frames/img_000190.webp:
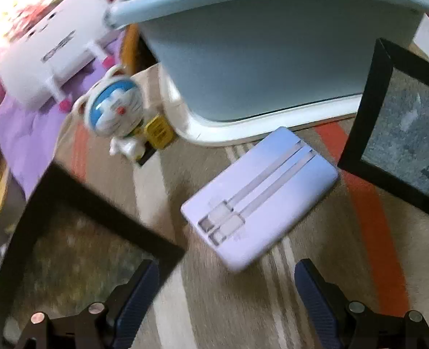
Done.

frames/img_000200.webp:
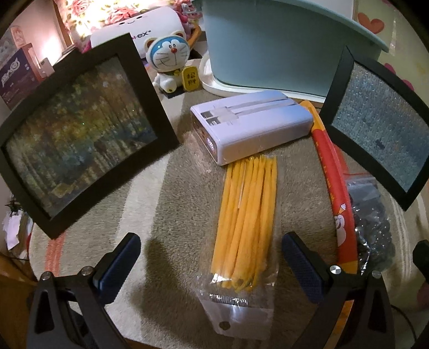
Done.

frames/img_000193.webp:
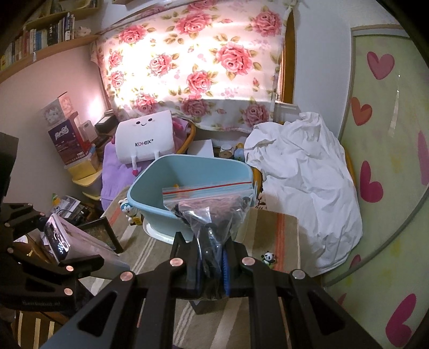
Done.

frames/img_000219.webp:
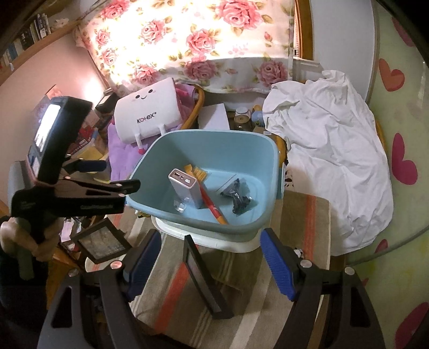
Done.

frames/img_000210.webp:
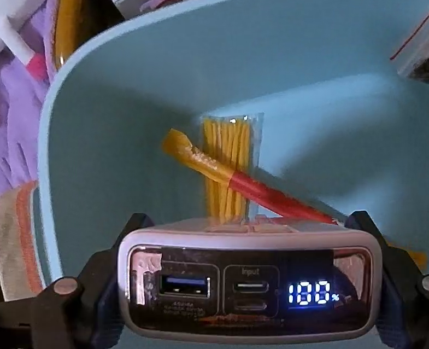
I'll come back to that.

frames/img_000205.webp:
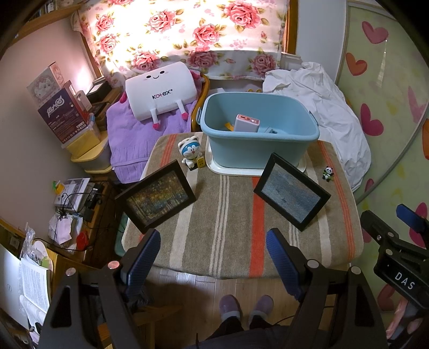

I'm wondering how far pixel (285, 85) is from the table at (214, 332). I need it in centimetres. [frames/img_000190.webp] 23.2 cm.
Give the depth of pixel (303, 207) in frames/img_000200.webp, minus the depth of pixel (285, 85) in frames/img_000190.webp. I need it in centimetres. -5.7 cm.
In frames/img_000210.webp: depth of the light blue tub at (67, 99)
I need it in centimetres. 20.3 cm.
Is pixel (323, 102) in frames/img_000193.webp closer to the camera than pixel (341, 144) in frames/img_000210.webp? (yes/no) No.
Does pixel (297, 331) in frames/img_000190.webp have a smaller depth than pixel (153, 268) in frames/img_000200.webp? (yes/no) No.
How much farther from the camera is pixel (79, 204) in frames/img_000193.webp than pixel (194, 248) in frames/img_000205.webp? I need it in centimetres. 48.9 cm.
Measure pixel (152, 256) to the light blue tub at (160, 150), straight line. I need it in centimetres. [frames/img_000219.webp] 41.3 cm.
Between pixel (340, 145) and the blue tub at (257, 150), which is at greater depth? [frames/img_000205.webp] Pixel (340, 145).
